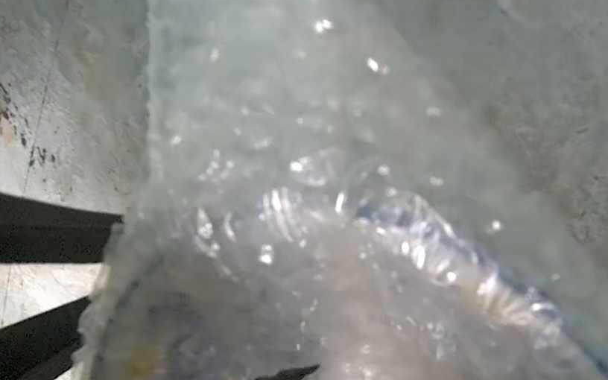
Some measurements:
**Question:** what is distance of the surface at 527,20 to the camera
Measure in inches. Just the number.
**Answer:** 4.7

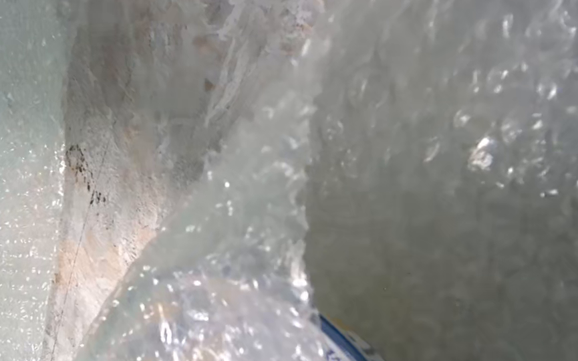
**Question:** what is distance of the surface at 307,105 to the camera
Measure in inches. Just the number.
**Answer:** 6.3

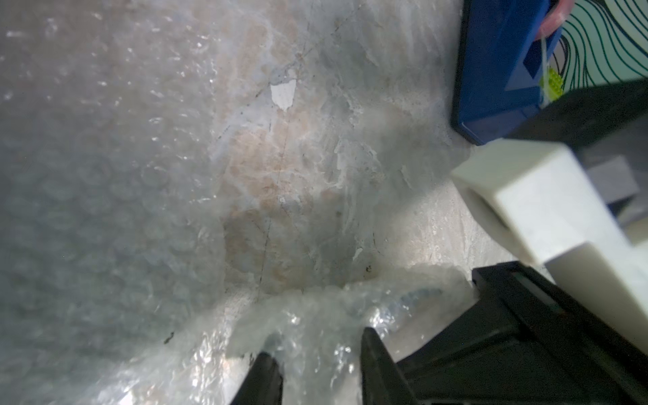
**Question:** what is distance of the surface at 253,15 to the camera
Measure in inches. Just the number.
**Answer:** 5.0

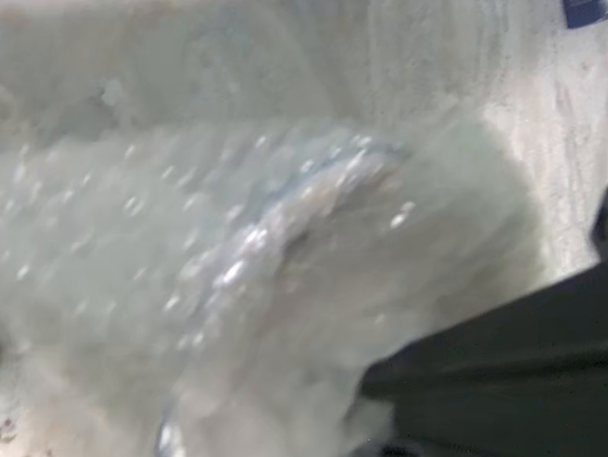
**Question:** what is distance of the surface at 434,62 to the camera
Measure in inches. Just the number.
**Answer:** 10.0

